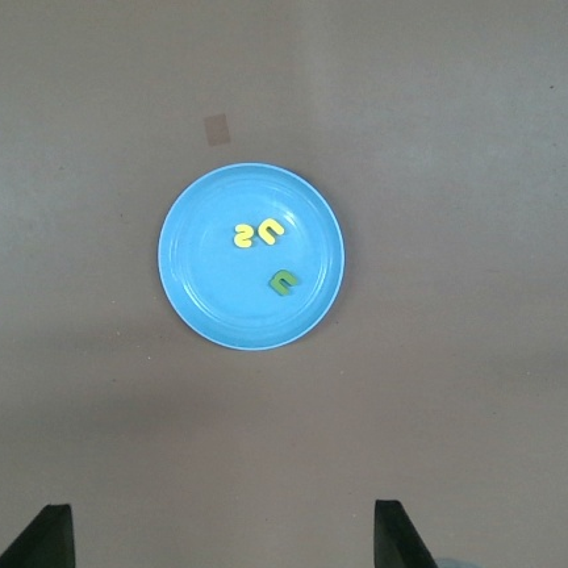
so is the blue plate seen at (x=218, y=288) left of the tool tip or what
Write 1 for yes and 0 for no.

1

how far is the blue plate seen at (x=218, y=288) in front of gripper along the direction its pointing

40.5 cm

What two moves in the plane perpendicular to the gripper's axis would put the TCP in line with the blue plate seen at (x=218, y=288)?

3.5 cm left / 6.3 cm up

